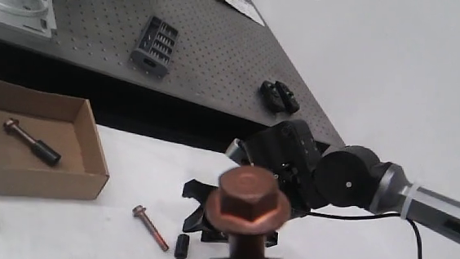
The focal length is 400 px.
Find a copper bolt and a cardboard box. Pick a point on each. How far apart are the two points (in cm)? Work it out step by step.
Copper bolt: at (138, 210), depth ≈ 55.1 cm
Cardboard box: at (59, 120), depth ≈ 58.6 cm
Offset across the image ≈ 17.6 cm
Depth offset = 58.6 - 55.1 = 3.5 cm
Total distance = √(offset across the image² + depth offset²) = √(17.6² + 3.5²) = 17.9 cm
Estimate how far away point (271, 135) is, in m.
0.451
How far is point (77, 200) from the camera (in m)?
0.520
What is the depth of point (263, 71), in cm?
105.3
